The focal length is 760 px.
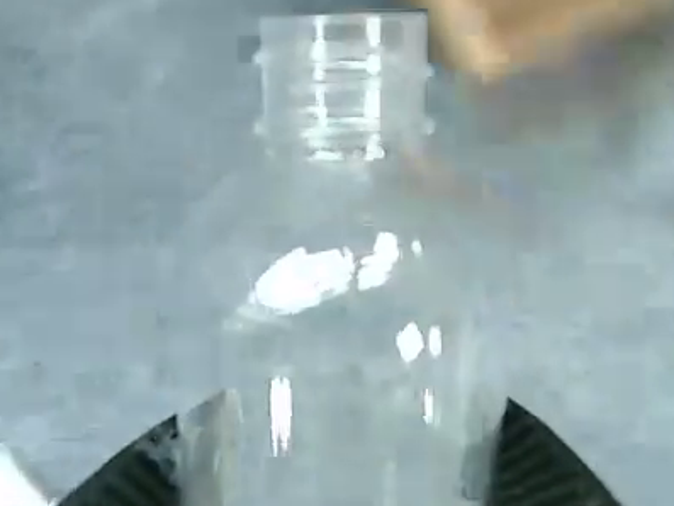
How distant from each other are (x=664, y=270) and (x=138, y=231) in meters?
0.137

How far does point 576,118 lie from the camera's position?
0.192 metres

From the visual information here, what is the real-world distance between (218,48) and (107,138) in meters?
0.036

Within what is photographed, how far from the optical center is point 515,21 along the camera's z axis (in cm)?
18.2

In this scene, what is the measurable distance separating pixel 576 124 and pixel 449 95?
3.2cm

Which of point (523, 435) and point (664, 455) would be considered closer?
point (523, 435)

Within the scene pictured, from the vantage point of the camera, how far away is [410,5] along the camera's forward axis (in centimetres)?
18.1

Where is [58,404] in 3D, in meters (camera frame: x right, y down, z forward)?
(-0.081, 0.044, 0.216)

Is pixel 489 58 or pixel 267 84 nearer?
pixel 489 58

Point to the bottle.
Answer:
[333,325]

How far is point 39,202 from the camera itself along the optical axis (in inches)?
7.70

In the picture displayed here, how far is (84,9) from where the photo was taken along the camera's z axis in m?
0.180

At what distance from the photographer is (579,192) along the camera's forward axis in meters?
0.198

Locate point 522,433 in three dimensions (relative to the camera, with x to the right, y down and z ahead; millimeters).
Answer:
(28, 28, 118)

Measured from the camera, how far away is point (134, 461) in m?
0.109

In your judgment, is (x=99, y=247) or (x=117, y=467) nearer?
(x=117, y=467)

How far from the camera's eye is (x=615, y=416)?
0.219 metres

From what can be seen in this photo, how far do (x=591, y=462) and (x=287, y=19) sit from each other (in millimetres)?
149
